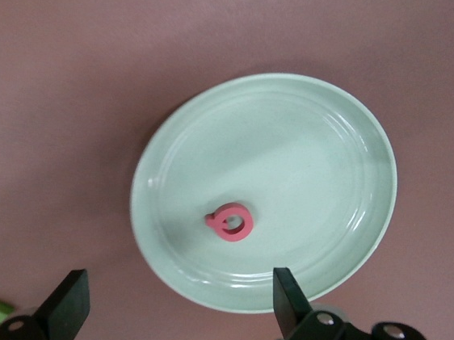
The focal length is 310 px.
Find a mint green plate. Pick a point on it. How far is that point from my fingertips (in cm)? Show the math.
Where the fingertips would meet: at (180, 273), depth ≈ 16.4 cm
Mint green plate: at (284, 145), depth ≈ 23.9 cm
Forward = object depth − fingertip depth = 23.9 − 16.4 = 7.5 cm
Right of the fingertips ≈ 7.4 cm
Down from the fingertips ≈ -7.0 cm
Distance = √(forward² + right² + down²) = √(7.5² + 7.4² + (-7.0)²) = 12.6 cm
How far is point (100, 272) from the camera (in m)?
0.275
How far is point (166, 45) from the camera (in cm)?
21.3
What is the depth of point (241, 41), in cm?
21.4
